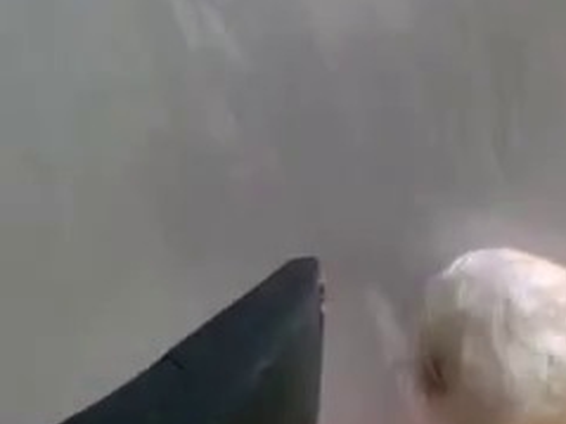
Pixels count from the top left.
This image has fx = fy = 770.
Can you see whether the spot at pixel x=105, y=377 or the spot at pixel x=526, y=283 is farther from the camera?
[A] the spot at pixel x=105, y=377 [B] the spot at pixel x=526, y=283
[A]

Camera-to-spot at pixel x=394, y=155 range?
[A] 168 millimeters [B] 120 millimeters
[A]

distance from camera to the spot at pixel x=462, y=275?
[A] 166 millimeters [B] 756 millimeters [C] 77 millimeters [D] 354 millimeters
[A]

Along the viewing direction, how far away is the spot at pixel x=507, y=188?
[A] 114 millimeters [B] 165 millimeters [C] 79 millimeters
[B]

quick check: the spot at pixel x=121, y=159 or the spot at pixel x=275, y=309 closer to cam?
[A] the spot at pixel x=275, y=309 [B] the spot at pixel x=121, y=159
[A]

What is the distance between the spot at pixel x=394, y=155 and the spot at pixel x=462, y=275, measured point to point?
[A] 30 millimeters [B] 51 millimeters
[A]

